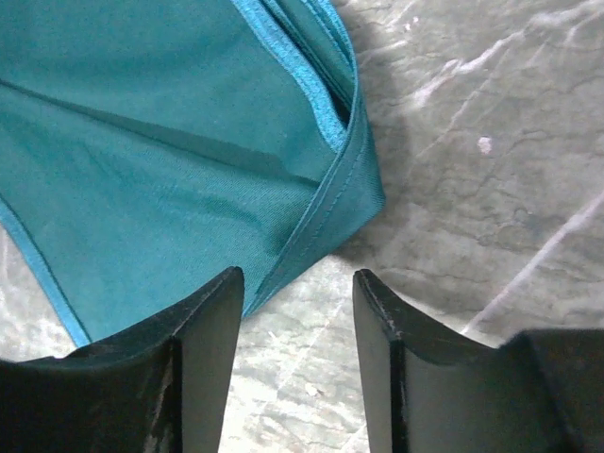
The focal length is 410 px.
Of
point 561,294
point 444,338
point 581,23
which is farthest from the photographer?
point 561,294

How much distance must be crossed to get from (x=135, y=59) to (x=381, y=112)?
112 millimetres

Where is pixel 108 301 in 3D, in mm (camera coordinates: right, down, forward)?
(-111, 43, 238)

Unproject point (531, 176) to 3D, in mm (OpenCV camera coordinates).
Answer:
(68, -15, 119)

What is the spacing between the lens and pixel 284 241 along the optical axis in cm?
16.5

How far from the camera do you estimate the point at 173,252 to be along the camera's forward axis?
0.20m

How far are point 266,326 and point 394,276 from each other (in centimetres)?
7.1

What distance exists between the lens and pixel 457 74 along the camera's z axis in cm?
12.1

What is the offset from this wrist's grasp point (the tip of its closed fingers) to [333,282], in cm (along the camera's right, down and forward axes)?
(1.4, 0.5, 1.6)

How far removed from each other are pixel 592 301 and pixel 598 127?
0.05 m

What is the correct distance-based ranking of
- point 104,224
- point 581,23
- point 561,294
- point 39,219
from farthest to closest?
point 39,219 → point 104,224 → point 561,294 → point 581,23

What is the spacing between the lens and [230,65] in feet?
0.50

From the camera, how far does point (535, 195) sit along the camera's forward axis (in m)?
0.12

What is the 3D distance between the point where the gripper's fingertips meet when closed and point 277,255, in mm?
23

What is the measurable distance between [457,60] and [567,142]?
0.128 feet

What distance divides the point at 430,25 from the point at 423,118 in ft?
0.09

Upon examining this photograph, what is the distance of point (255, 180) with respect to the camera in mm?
161

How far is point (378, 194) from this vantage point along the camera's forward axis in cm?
14.2

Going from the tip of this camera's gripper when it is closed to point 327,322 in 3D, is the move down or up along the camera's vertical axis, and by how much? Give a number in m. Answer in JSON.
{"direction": "down", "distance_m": 0.022}

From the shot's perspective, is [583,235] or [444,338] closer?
[444,338]

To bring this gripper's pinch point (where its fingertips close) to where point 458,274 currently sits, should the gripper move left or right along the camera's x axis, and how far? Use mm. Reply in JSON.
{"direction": "right", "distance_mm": 55}

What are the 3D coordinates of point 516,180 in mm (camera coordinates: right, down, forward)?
(65, -14, 121)

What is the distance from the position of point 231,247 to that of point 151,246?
0.05 metres

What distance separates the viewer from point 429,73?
0.408 ft

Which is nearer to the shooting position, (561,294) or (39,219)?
(561,294)

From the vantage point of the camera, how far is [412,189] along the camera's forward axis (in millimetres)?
138

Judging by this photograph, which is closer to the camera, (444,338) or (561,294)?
(444,338)
